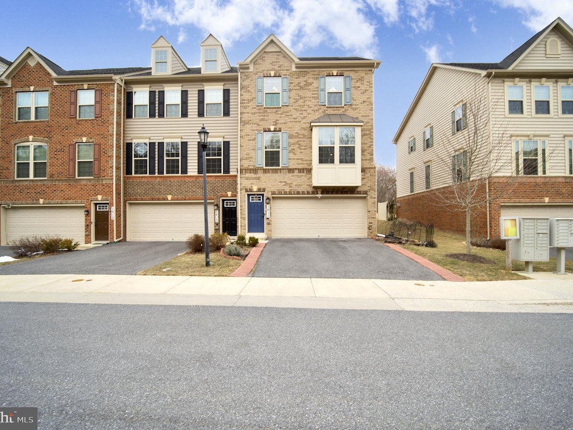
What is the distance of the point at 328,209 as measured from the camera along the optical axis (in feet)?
52.5

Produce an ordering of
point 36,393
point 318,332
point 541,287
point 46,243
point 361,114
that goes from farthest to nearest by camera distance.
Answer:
point 361,114
point 46,243
point 541,287
point 318,332
point 36,393

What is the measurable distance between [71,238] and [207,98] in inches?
420

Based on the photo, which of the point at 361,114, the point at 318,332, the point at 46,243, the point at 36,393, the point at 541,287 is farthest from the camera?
the point at 361,114

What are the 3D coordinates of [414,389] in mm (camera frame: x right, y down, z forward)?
(1217, 1653, 2822)

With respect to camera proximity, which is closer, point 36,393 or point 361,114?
point 36,393

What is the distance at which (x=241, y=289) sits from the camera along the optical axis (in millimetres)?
7082

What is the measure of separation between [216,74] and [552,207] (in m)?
19.2

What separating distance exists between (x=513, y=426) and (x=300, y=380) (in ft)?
5.84

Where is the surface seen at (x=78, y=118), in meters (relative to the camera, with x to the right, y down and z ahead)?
(-11.37, -5.27, 16.58)

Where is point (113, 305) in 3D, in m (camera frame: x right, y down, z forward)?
(-3.29, 1.73, 5.77)

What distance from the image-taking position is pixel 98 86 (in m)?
16.5

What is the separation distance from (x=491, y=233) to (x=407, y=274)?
9548 mm

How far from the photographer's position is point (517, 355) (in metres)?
3.56

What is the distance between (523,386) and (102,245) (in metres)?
17.5

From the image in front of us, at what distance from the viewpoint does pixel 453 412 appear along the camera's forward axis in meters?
2.49

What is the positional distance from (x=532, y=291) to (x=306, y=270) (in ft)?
18.2

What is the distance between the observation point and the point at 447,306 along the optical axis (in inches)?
227

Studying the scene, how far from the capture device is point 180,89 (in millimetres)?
17132

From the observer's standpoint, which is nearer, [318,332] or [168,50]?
[318,332]

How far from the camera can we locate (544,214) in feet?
50.1

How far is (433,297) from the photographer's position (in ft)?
20.9

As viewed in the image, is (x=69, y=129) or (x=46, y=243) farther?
(x=69, y=129)
